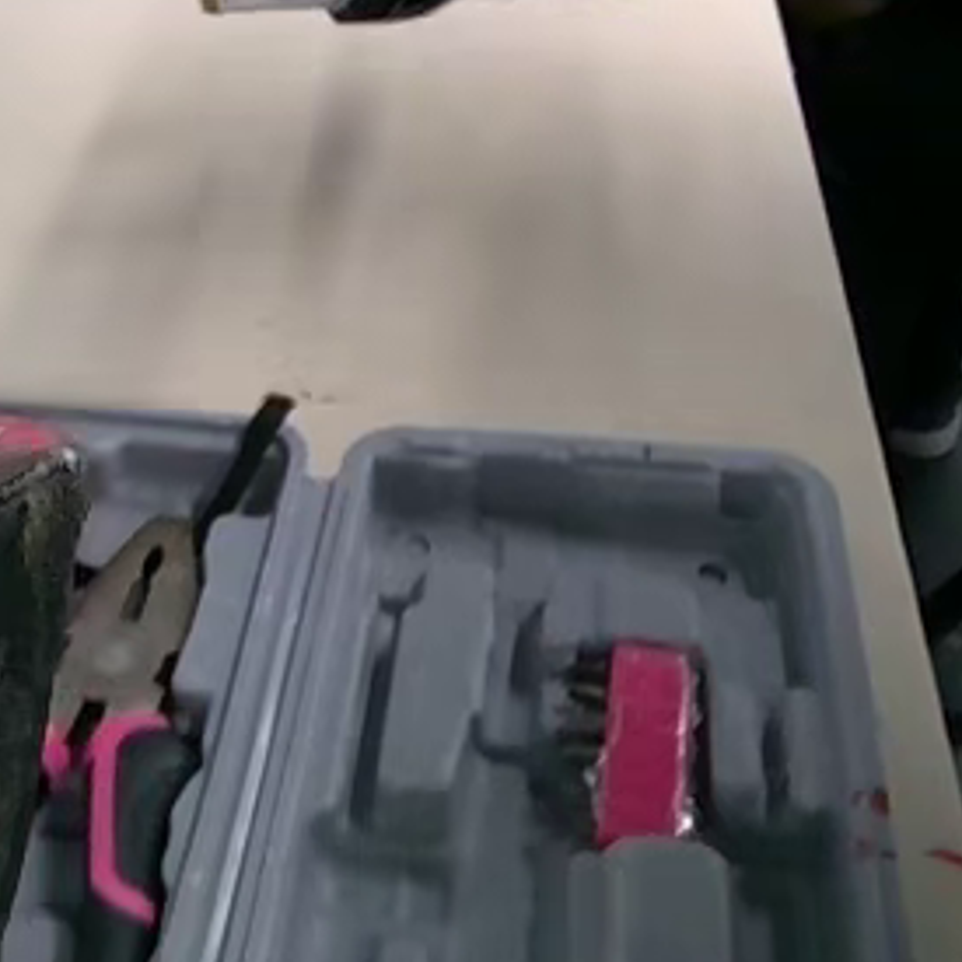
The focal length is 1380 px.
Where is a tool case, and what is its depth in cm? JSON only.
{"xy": [404, 949], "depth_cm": 24.3}
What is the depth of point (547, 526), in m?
0.324
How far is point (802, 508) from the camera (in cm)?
31.0
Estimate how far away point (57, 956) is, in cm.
24.2
